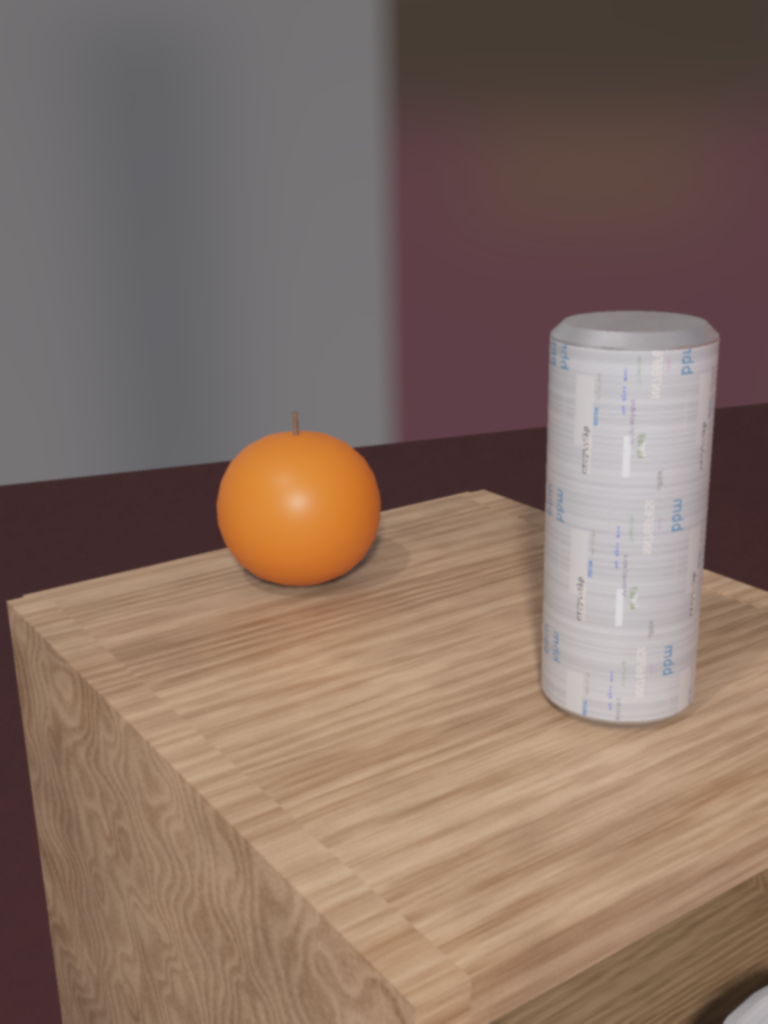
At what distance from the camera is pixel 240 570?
535 millimetres

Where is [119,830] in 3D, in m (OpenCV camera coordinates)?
(-0.100, 0.120, 0.429)

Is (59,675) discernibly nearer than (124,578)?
Yes

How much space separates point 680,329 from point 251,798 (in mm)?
194

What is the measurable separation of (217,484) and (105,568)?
99.3cm

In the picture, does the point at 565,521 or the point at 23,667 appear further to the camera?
the point at 23,667

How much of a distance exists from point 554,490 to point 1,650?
3.085m

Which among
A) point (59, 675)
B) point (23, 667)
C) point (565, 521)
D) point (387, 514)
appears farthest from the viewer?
point (387, 514)

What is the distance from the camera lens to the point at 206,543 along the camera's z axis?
4041 mm

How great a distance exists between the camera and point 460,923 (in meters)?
0.292

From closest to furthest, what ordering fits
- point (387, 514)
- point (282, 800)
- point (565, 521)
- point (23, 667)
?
point (282, 800) < point (565, 521) < point (23, 667) < point (387, 514)

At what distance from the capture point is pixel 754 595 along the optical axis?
493 millimetres

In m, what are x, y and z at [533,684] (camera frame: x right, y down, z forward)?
(0.055, 0.063, 0.418)

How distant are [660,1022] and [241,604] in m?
0.233

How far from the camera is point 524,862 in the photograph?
0.316 m

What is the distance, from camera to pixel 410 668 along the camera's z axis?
433mm

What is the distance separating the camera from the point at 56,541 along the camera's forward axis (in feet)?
13.430

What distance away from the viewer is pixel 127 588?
1.695ft

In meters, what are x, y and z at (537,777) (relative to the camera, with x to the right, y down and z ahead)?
(0.048, 0.083, 0.357)

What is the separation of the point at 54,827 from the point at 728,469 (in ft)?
15.035

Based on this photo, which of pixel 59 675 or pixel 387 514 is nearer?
pixel 59 675

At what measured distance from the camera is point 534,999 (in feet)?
1.400
